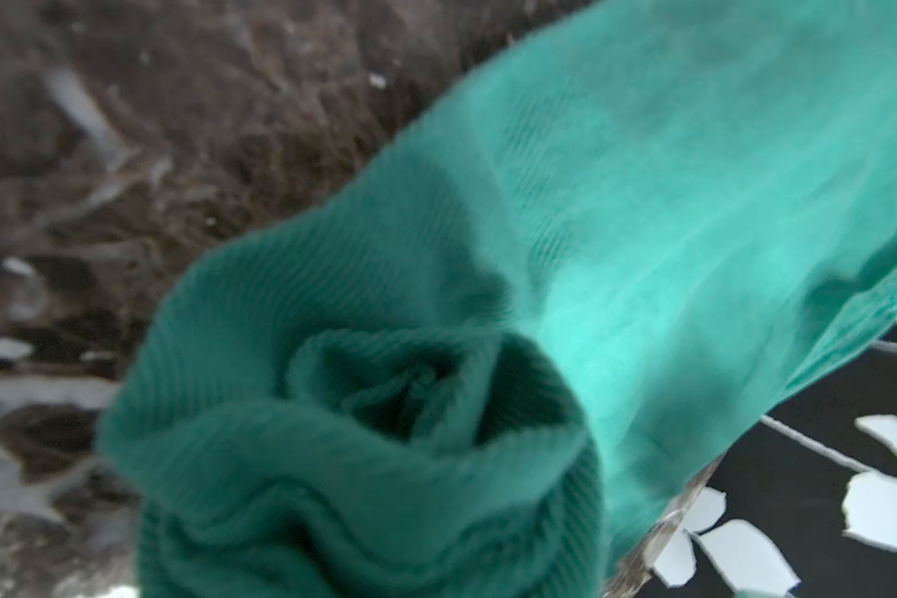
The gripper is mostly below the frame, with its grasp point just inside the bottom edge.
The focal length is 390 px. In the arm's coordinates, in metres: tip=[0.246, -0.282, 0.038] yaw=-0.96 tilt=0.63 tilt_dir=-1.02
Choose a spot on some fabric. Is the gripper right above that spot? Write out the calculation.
Fabric: pixel (679, 152)
Going straight down, the gripper lands at: (349, 506)
Offset right in the picture ~ 0.086 m
Offset up in the picture ~ 0.081 m
Picture right, in the arm's axes = (cos(yaw), sin(yaw)) = (cos(-0.96), sin(-0.96)) = (0.574, -0.819)
Picture up, in the arm's axes = (-sin(yaw), cos(yaw)) = (0.819, 0.574)
Move = offset right * picture right + offset up * picture up = 0.086 * (0.574, -0.819) + 0.081 * (0.819, 0.574) = (0.116, -0.024) m
Goal = tip + move = (0.246, -0.282) + (0.116, -0.024) = (0.362, -0.306) m
Length of the move = sqrt(0.116**2 + (-0.024)**2) = 0.118 m
Lined up (within 0.02 m)? 0.118 >= 0.02, so no
